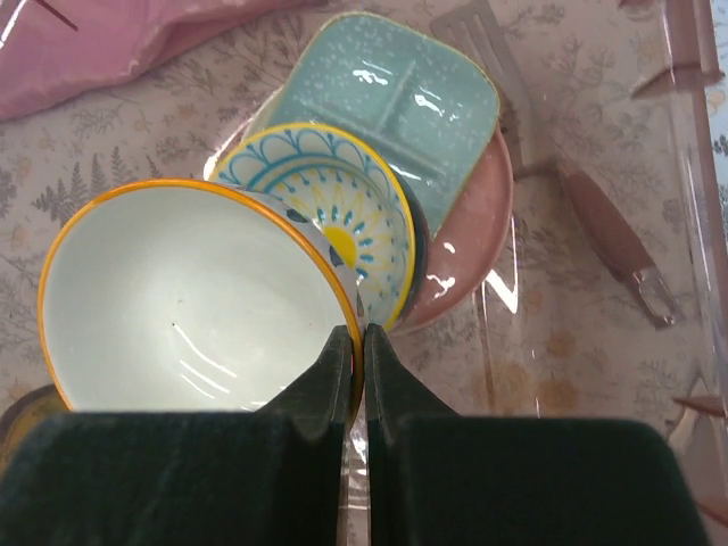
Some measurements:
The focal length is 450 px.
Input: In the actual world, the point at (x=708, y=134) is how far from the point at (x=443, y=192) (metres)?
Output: About 0.145 metres.
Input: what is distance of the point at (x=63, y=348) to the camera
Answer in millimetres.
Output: About 154 millimetres.
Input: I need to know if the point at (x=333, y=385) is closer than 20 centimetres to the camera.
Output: Yes.
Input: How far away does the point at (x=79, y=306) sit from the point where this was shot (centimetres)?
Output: About 15.6 centimetres.
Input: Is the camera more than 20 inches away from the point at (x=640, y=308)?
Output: No.
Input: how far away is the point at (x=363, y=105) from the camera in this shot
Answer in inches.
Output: About 11.8 inches.
